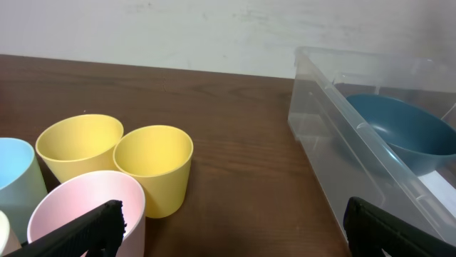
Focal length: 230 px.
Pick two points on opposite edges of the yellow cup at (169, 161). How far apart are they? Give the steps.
Actual size ≈ 6.3 cm
Edge pixels: (138, 180), (192, 148)
Apparent size = √((192 − 138)² + (180 − 148)²) = 63 px
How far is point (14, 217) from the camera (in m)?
0.198
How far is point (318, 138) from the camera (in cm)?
32.0
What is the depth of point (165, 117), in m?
0.424
